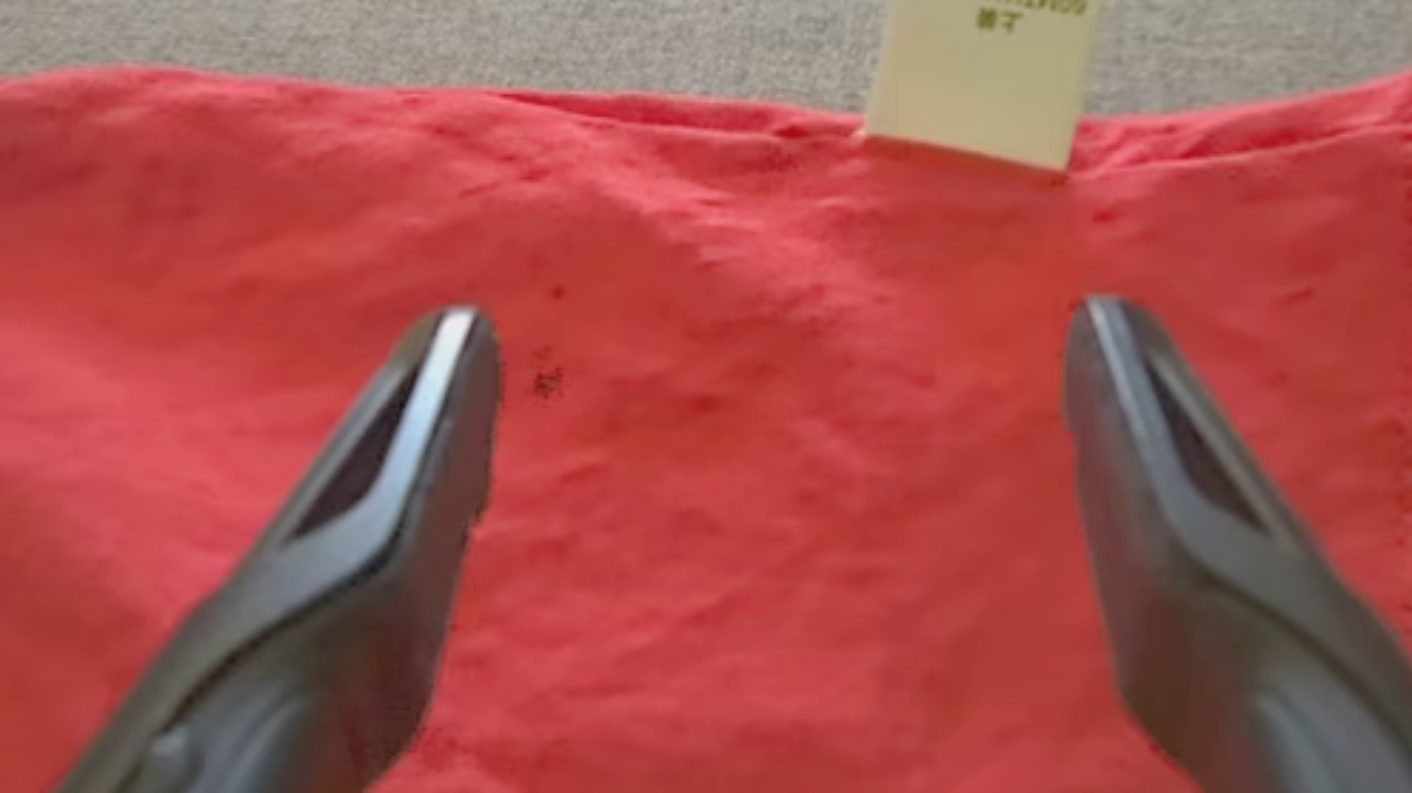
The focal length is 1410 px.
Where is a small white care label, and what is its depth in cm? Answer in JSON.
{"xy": [994, 27], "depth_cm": 17.3}
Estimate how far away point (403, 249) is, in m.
0.18
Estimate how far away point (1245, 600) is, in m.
0.08
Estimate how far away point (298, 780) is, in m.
0.07
